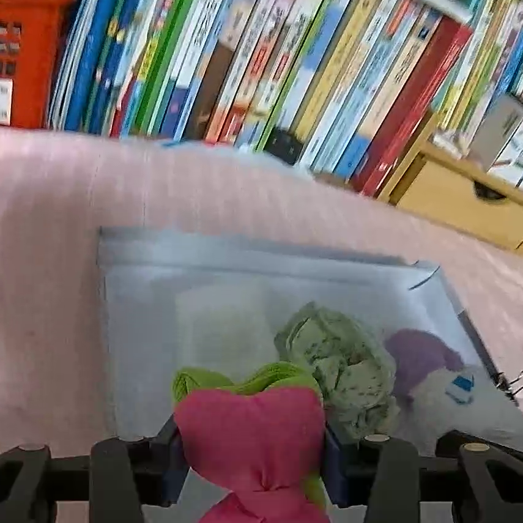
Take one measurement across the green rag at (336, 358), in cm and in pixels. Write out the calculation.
Actual size ≈ 8.4 cm
Edges: (300, 309), (389, 429)
Size in the image = √((389 - 300)² + (429 - 309)²) = 149 px
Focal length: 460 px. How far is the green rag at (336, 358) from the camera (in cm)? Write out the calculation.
Depth = focal length · actual size / size in the image = 460 · 8.4 / 149 = 25.9 cm
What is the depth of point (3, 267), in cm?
25.6
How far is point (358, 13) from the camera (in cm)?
37.1
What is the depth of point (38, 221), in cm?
29.1
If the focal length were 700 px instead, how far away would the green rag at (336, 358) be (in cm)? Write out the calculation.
Depth = focal length · actual size / size in the image = 700 · 8.4 / 149 = 39.5 cm
